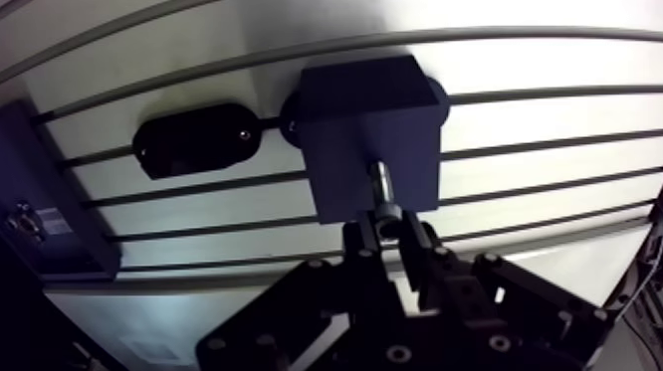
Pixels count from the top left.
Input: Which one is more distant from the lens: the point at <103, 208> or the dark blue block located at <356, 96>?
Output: the point at <103, 208>
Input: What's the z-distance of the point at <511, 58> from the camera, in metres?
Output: 0.236 metres
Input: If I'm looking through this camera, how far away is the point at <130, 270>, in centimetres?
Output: 38.3 centimetres
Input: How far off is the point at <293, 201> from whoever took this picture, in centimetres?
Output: 31.8 centimetres
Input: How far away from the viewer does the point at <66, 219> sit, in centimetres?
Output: 28.7 centimetres
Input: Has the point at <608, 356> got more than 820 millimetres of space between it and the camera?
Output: yes
